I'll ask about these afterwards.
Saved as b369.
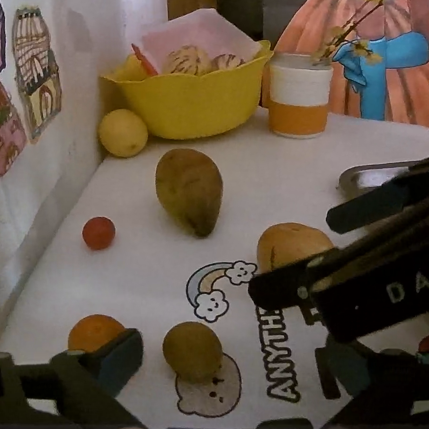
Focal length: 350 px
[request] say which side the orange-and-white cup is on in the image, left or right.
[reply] right
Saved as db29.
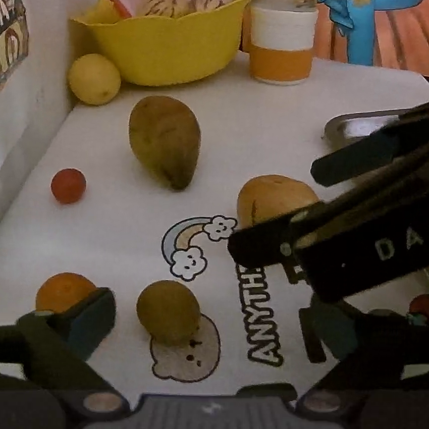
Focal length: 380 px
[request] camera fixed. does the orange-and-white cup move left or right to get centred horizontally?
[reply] left
